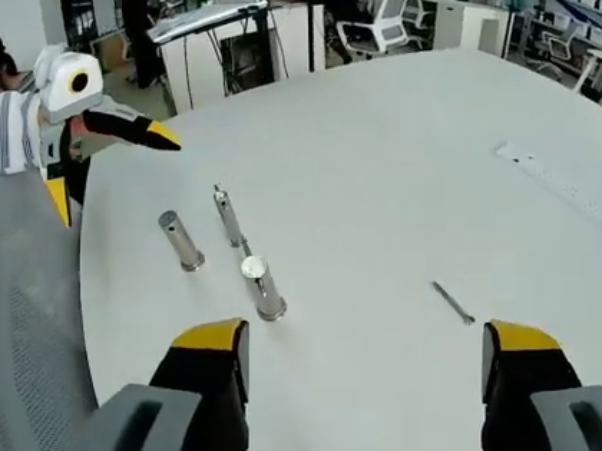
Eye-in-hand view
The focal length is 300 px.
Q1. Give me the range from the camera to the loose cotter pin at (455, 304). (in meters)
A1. 0.230

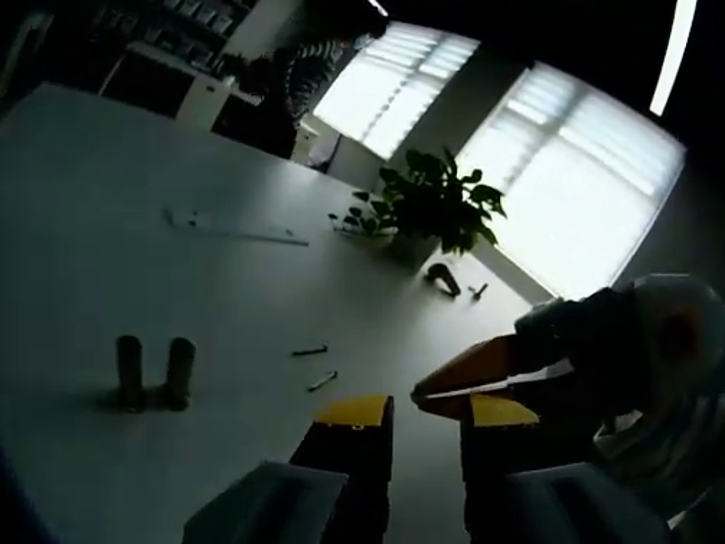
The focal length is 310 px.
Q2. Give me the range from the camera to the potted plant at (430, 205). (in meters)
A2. 0.849

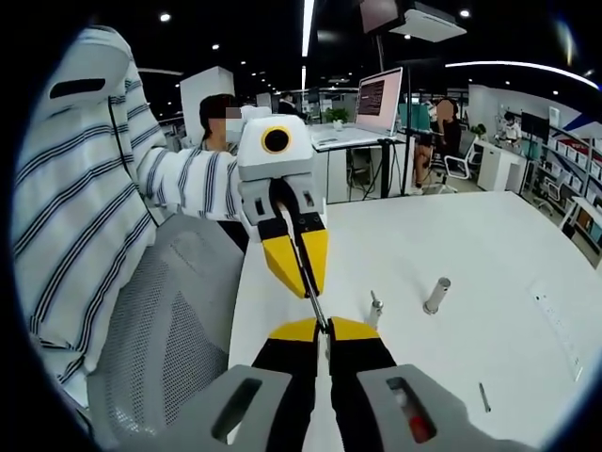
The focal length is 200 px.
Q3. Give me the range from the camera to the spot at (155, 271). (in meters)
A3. 0.223

